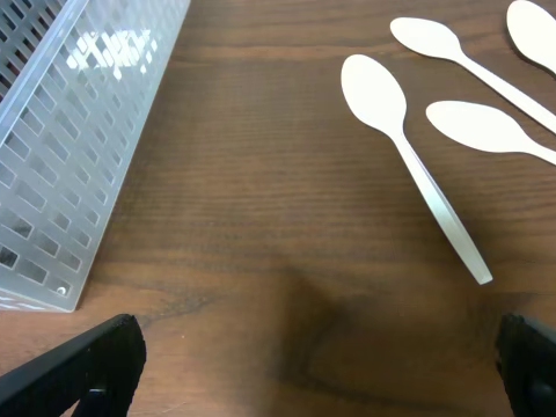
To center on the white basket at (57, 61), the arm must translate left.
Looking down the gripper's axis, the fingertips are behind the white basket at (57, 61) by 4.6 inches.
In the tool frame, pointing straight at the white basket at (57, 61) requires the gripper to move up.
